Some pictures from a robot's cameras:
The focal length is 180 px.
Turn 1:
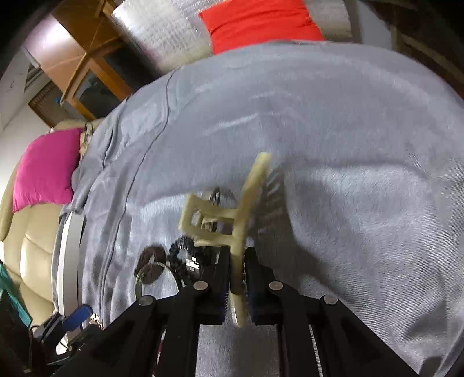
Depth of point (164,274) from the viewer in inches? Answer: ~6.6 inches.
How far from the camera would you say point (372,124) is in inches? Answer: ~5.4 inches.
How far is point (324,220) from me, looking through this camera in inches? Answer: ~4.8 inches.
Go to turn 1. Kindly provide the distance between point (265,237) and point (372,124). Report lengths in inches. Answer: ~6.7 inches.
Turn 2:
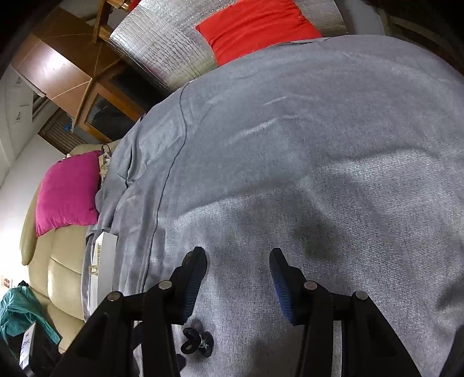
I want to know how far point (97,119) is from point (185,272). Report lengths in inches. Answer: ~44.2 inches.
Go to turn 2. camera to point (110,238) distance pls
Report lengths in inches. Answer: ~14.0 inches.
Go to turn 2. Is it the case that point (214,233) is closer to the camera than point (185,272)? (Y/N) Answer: N.
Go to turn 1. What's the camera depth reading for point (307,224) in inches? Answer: ~5.0 inches.
